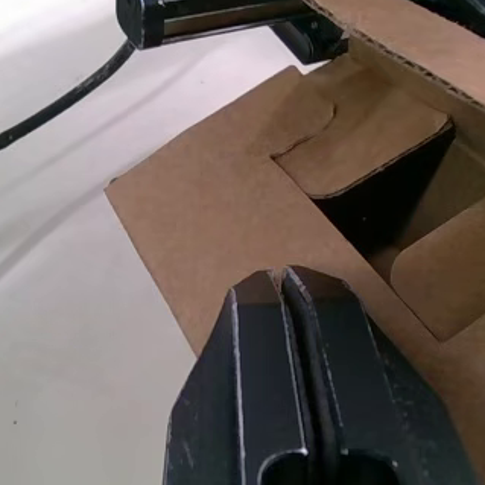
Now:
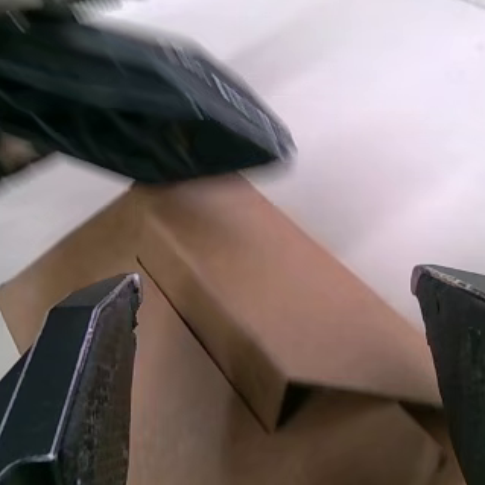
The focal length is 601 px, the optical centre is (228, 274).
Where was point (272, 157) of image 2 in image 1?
moved
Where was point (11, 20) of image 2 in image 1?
out of view
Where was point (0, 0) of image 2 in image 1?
out of view
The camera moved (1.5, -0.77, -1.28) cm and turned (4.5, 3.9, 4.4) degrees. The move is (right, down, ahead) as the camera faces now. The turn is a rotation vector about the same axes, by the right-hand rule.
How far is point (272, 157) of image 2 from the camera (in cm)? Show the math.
Match in image 1: it moved, so can't triangulate
Depth by eye ≈ 11.8 cm
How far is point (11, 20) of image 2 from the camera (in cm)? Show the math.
Match in image 1: out of view, so can't triangulate
Depth by eye ≈ 13.4 cm
